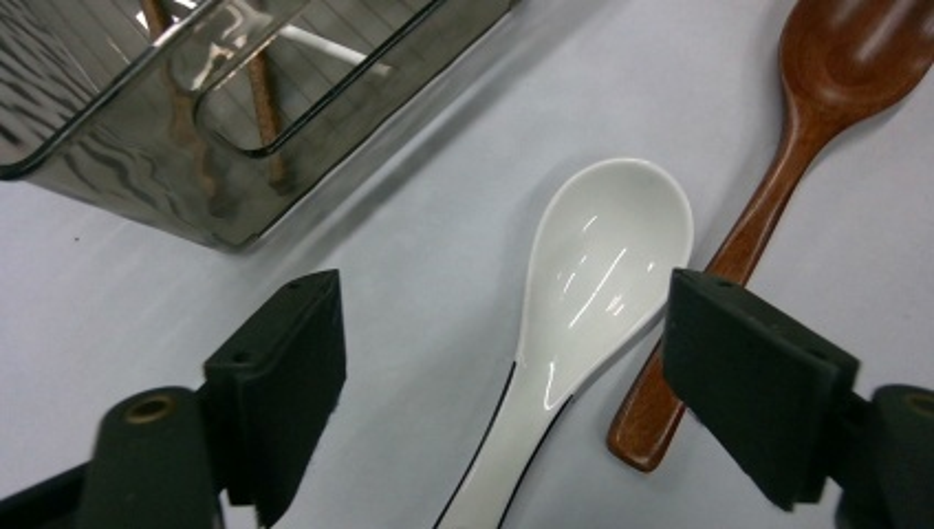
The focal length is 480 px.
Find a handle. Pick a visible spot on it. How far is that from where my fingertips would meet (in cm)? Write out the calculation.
Where the fingertips would meet: at (510, 292), depth ≈ 11.2 cm
Handle: at (529, 415), depth ≈ 13.2 cm
Forward = object depth - fingertip depth = 13.2 - 11.2 = 2.0 cm
Right of the fingertips ≈ 0.7 cm
Down from the fingertips ≈ 3.6 cm
Distance = √(forward² + right² + down²) = √(2.0² + 0.7² + 3.6²) = 4.2 cm
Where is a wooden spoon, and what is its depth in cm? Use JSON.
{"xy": [858, 42], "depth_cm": 14.0}
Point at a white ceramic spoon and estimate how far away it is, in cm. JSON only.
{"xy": [613, 236], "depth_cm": 13.8}
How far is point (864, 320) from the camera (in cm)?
13.8
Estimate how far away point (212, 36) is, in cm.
10.1
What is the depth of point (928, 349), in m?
0.13
